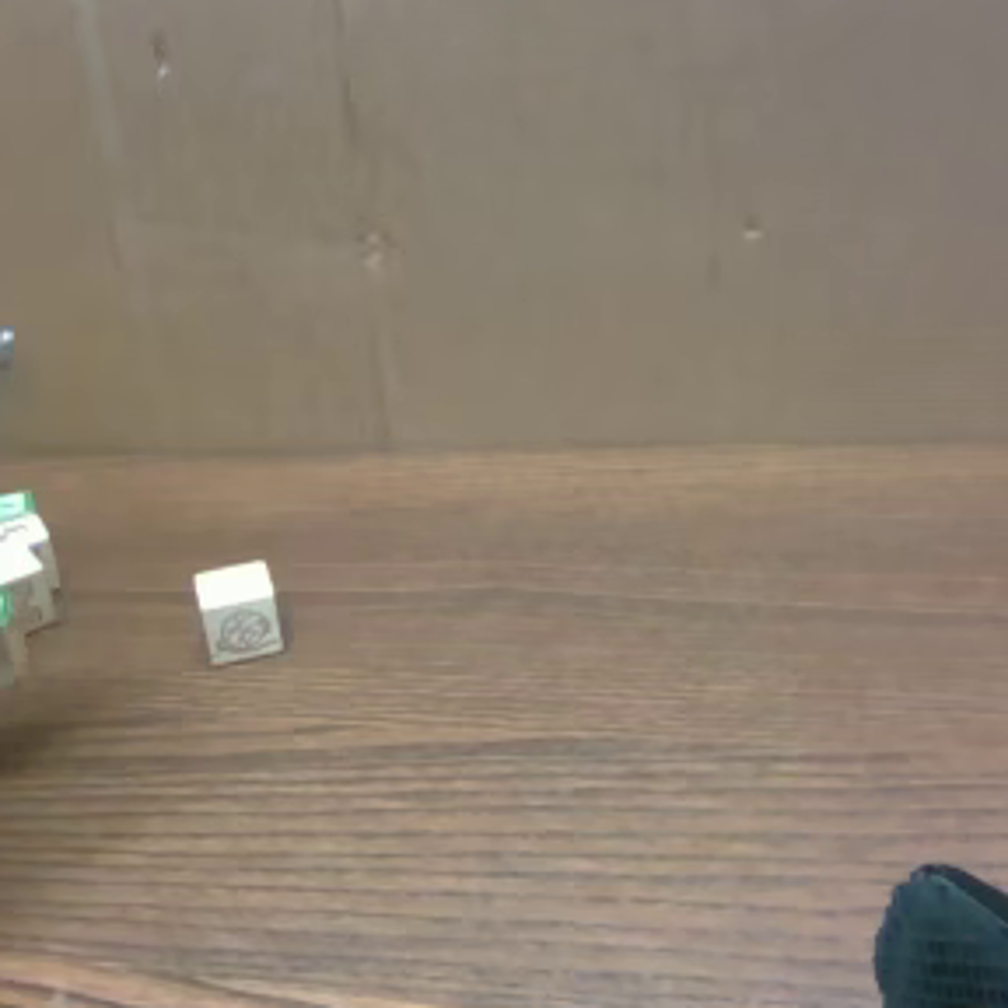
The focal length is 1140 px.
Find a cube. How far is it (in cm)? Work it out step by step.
Position in the image: (236, 600)
Opposite edges: (230, 570), (248, 655)
Size in pixels = √((248 - 230)² + (655 - 570)²) = 87 px
Physical size ≈ 3.6 cm
Distance = focal length × physical size / size in pixels = 1140 × 3.6 / 87 = 47.2 cm
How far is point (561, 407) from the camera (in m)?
0.619
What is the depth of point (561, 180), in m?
0.567
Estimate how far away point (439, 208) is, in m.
0.588
